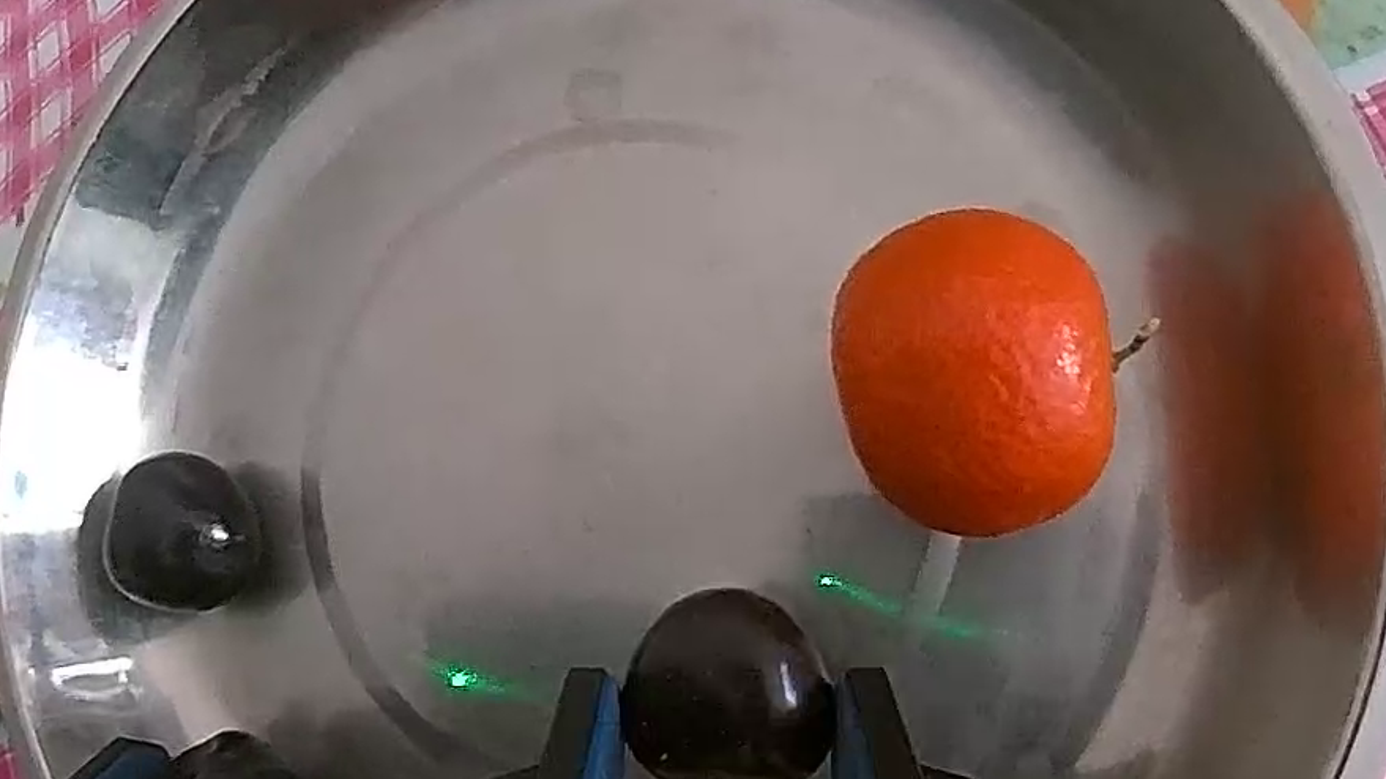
Suppose I mirror this picture across its horizontal axis. Would the small orange near (972,352) then appear on the right or left?
=> Right.
To tow the silver plate near (472,208) closer to the centre of the photo, which side of it should the rope be tied to, left or right?
=> Right.
Which vertical rule-of-thirds line is the small orange near (972,352) farther from: left or right?
=> Left.
